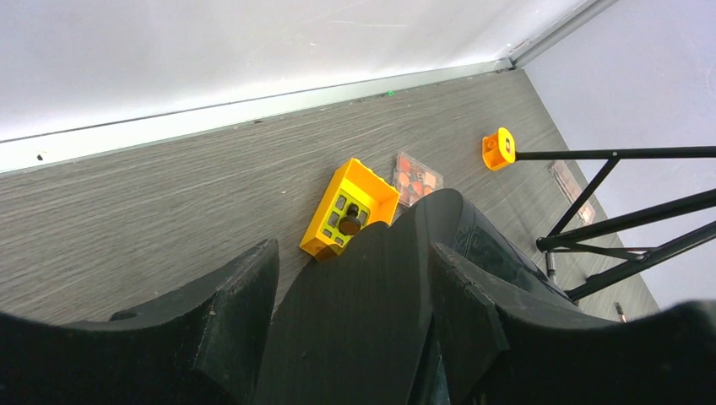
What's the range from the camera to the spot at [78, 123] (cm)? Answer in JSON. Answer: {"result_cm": 26.9}
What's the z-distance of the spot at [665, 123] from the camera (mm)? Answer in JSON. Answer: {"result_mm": 671}
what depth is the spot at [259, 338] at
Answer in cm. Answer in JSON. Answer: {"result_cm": 12.0}
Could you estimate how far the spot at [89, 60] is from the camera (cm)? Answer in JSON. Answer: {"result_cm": 22.3}
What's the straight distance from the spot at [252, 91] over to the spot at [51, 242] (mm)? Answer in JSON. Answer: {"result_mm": 210}
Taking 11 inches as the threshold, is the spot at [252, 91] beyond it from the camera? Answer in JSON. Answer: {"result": true}
